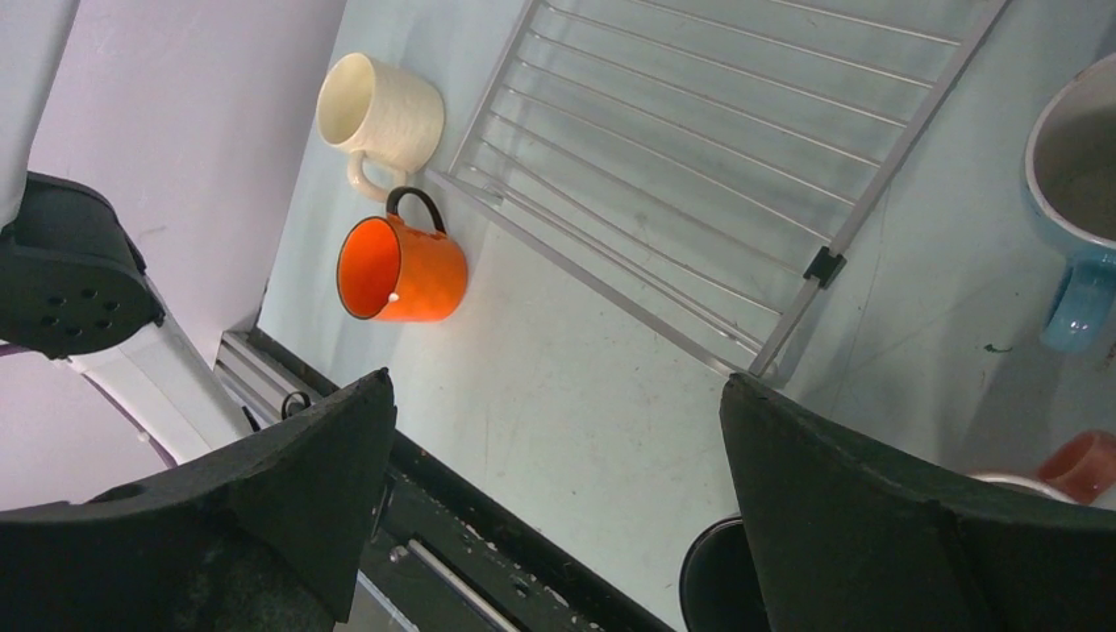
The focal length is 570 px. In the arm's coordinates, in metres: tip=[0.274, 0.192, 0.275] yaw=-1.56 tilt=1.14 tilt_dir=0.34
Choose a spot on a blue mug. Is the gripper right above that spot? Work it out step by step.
Blue mug: pixel (1071, 144)
Going straight down, the gripper lands at: (796, 388)
Gap right in the image ≈ 0.139 m
Gap up in the image ≈ 0.112 m
Image right, in the arm's axes = (cos(yaw), sin(yaw)) = (cos(-1.56), sin(-1.56)) = (0.011, -1.000)
Image up, in the arm's axes = (-sin(yaw), cos(yaw)) = (1.000, 0.011)
Move = gap right · image right + gap up · image up = 0.139 · (0.011, -1.000) + 0.112 · (1.000, 0.011) = (0.114, -0.138) m
Target = tip + move = (0.274, 0.192) + (0.114, -0.138) = (0.388, 0.054) m
Length of the move = √(0.114² + (-0.138)²) = 0.179 m
Lined up (within 0.02 m)? 0.179 ≥ 0.02, so no
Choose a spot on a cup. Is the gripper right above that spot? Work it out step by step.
Cup: pixel (408, 260)
Going straight down, the gripper lands at: (796, 388)
Gap right in the image ≈ -0.284 m
Gap up in the image ≈ 0.108 m
Image right, in the arm's axes = (cos(yaw), sin(yaw)) = (cos(-1.56), sin(-1.56)) = (0.011, -1.000)
Image up, in the arm's axes = (-sin(yaw), cos(yaw)) = (1.000, 0.011)
Move = gap right · image right + gap up · image up = -0.284 · (0.011, -1.000) + 0.108 · (1.000, 0.011) = (0.105, 0.285) m
Target = tip + move = (0.274, 0.192) + (0.105, 0.285) = (0.379, 0.477) m
Length of the move = √(0.105² + 0.285²) = 0.304 m
Lined up (within 0.02 m)? 0.304 ≥ 0.02, so no
